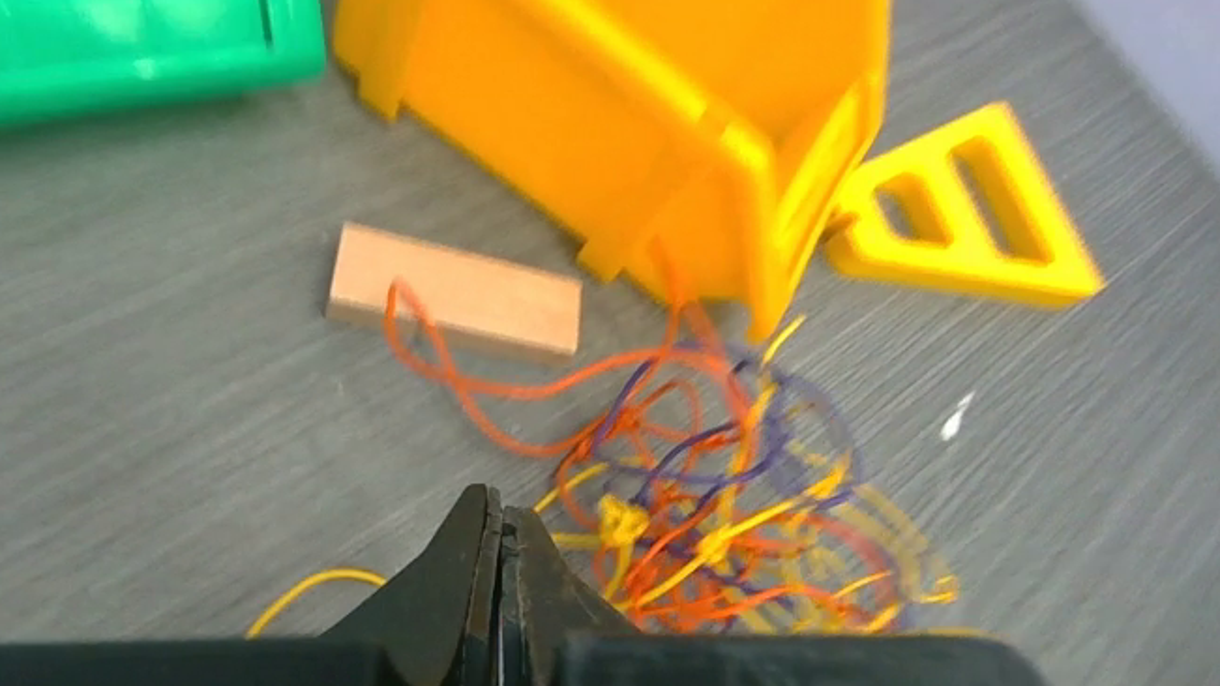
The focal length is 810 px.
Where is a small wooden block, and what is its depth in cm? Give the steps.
Location: (501, 306)
Edges: (334, 269), (579, 322)
Size in the image = √((579 − 334)² + (322 − 269)²) = 251 px
Physical size ≈ 7.5 cm
Distance from the camera = focal length × physical size ÷ size in the image = 810 × 7.5 ÷ 251 = 24.2 cm
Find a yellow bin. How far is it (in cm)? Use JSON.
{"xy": [666, 100], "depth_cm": 20.5}
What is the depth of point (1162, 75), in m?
0.45
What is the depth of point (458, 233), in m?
0.26
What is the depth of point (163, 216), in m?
0.23
